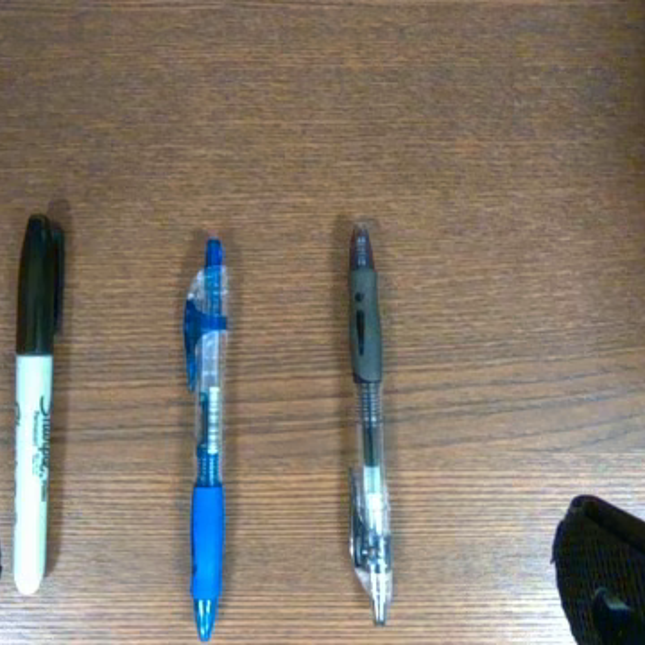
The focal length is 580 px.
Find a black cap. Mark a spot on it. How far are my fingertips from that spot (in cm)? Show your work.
Where the fingertips would meet: at (278, 530), depth ≈ 9.5 cm
Black cap: at (42, 251), depth ≈ 20.7 cm
Ahead = object depth - fingertip depth = 20.7 - 9.5 = 11.2 cm
Right of the fingertips ≈ -8.6 cm
Down from the fingertips ≈ -6.0 cm
Total distance = sqrt(ahead^2 + right^2 + down^2) = sqrt(11.2^2 + (-8.6)^2 + (-6.0)^2) = 15.3 cm
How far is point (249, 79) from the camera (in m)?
0.219
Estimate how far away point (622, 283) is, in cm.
21.7
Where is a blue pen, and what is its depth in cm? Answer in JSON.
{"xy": [205, 307], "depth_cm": 20.9}
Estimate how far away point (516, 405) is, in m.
0.216
